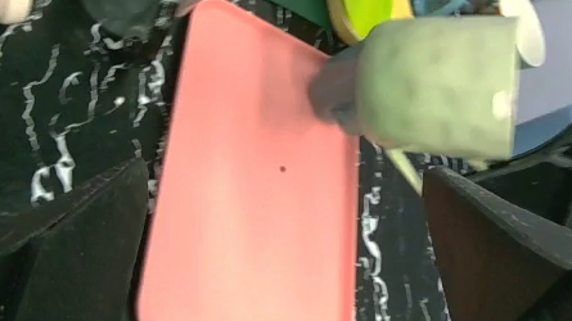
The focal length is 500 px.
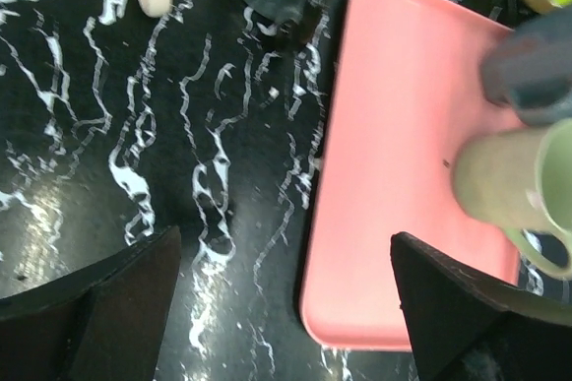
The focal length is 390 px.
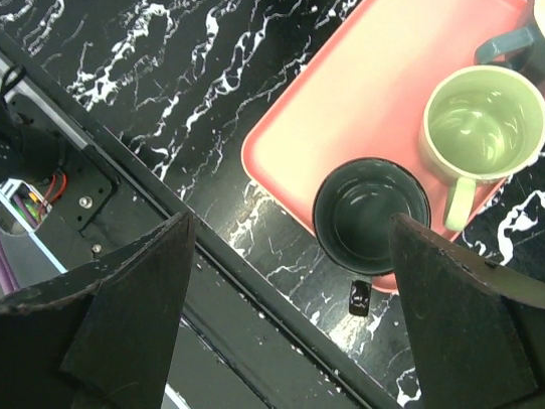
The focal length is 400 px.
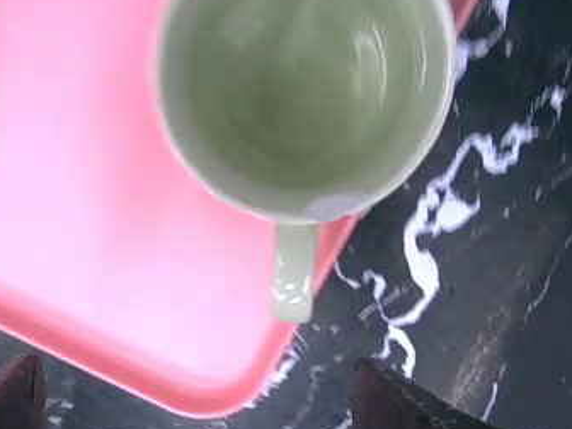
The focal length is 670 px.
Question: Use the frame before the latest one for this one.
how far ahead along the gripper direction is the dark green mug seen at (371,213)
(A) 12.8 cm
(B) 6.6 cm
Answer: (A) 12.8 cm

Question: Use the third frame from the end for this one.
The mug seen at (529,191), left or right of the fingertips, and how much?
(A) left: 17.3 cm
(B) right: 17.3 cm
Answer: (B) right: 17.3 cm

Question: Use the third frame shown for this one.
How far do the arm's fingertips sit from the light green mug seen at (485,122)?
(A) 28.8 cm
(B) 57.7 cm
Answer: (A) 28.8 cm

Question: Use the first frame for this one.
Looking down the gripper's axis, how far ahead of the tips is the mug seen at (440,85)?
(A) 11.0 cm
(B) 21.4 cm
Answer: (A) 11.0 cm

